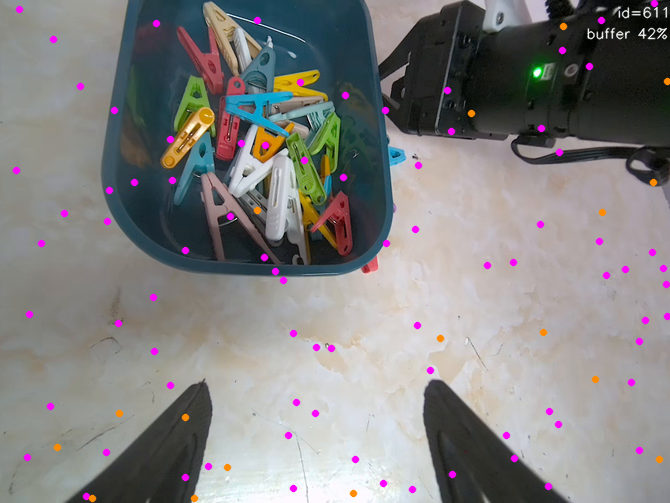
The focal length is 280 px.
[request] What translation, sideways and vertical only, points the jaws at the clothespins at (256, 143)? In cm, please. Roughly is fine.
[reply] 4 to the left; 6 up
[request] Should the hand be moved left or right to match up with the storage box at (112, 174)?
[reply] left
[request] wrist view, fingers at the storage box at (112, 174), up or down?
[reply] up
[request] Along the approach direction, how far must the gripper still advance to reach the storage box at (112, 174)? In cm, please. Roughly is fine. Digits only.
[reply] 7
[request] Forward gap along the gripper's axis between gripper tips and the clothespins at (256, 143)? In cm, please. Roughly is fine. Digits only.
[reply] 15
